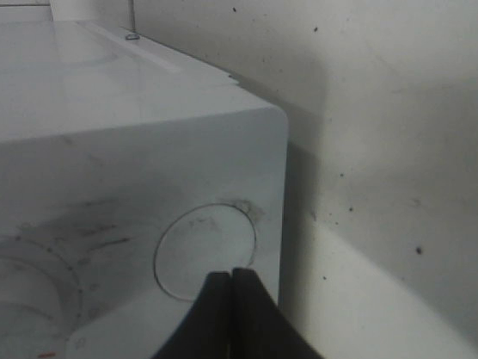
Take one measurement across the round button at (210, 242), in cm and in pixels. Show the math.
Real span ≈ 3.6 cm
Edges: (155, 277), (249, 219)
Span in the image = √((249 − 155)² + (277 − 219)²) = 110 px
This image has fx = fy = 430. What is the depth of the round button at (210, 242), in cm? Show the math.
Distance from the camera = focal length × real span / span in the image = 430 × 3.6 / 110 = 14.1 cm
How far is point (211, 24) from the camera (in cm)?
21.4
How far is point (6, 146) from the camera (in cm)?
10.4
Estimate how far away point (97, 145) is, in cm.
11.3
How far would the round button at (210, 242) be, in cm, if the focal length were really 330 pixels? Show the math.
Distance from the camera = focal length × real span / span in the image = 330 × 3.6 / 110 = 10.8 cm
